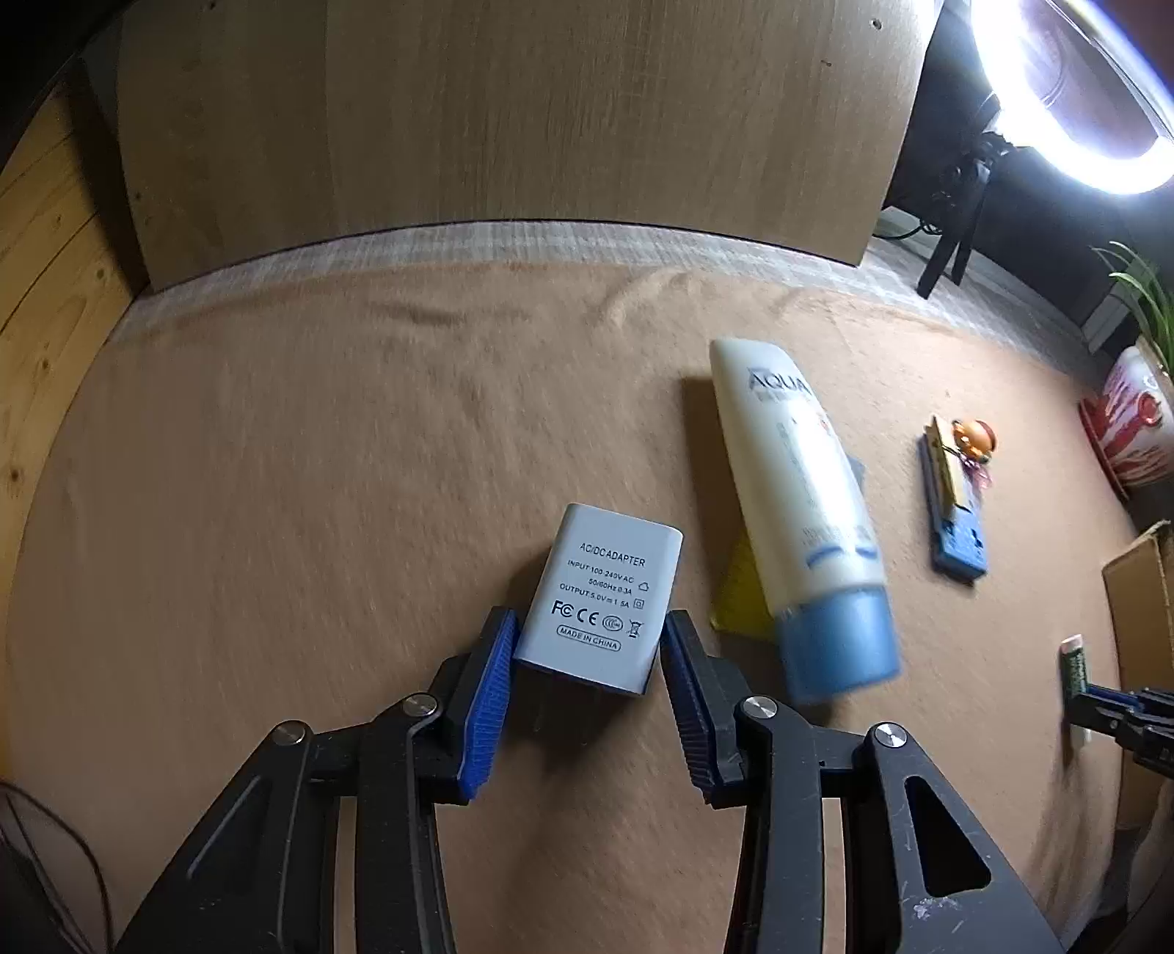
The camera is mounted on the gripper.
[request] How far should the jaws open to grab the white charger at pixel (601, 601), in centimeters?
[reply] About 3.3 cm.
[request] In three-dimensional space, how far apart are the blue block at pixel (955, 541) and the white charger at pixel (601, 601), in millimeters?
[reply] Roughly 172 mm in a straight line.
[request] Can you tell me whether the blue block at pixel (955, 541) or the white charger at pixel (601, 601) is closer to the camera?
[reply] Closer: the white charger
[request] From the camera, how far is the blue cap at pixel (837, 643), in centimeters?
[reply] Its depth is about 10.9 cm.
